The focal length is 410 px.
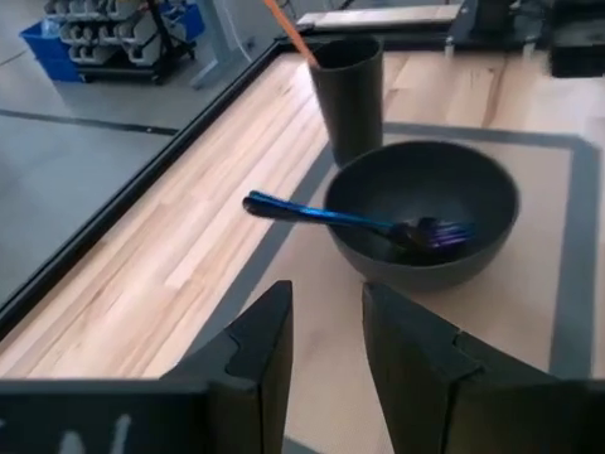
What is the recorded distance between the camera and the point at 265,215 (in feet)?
0.989

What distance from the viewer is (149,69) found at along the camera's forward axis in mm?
3119

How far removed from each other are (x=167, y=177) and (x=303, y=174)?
0.197 meters

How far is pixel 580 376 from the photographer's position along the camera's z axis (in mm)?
282

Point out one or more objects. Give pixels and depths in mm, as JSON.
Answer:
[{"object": "blue fork", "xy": [330, 217], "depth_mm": 324}]

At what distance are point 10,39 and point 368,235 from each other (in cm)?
523.4

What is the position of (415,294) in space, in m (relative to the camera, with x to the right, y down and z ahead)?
(0.097, 0.058, 0.354)

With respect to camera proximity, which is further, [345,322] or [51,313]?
[51,313]

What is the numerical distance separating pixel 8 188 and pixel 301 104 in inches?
97.44

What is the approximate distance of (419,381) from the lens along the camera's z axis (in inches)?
2.69

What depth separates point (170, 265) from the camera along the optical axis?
0.439 metres

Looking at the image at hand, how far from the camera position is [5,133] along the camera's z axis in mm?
2938

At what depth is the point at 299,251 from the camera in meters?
0.416

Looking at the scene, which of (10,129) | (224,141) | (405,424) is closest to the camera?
(405,424)

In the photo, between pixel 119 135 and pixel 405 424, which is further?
pixel 119 135

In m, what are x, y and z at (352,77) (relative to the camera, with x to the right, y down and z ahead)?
(0.048, -0.143, 0.393)

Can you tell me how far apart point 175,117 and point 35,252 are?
46.18 inches

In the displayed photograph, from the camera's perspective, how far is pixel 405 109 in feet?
1.833
